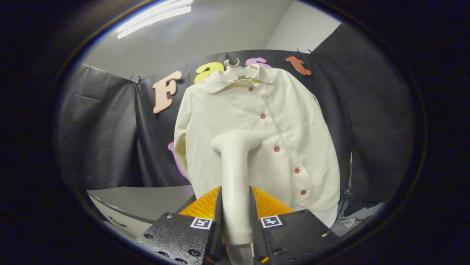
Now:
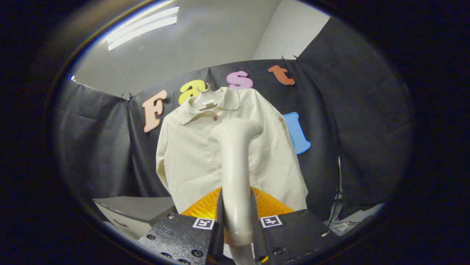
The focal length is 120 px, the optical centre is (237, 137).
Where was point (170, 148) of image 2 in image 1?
[194, 119]
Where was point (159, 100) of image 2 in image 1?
[172, 80]
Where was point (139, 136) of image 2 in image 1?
[147, 119]
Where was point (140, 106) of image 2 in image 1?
[150, 88]
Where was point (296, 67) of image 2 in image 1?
[312, 60]
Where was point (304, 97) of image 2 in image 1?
[321, 88]
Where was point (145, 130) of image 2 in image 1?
[154, 111]
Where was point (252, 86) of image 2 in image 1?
hidden
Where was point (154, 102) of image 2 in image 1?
[167, 82]
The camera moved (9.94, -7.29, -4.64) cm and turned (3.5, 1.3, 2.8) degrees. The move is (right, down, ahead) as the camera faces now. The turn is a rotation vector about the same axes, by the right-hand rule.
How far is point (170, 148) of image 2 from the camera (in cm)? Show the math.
Same point in image 1: (194, 119)
Lens distortion: too large to triangulate
Depth by eye ≈ 35.6 cm
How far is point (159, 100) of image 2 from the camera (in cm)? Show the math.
Same point in image 1: (172, 80)
Lens distortion: too large to triangulate
Depth by eye ≈ 75.7 cm
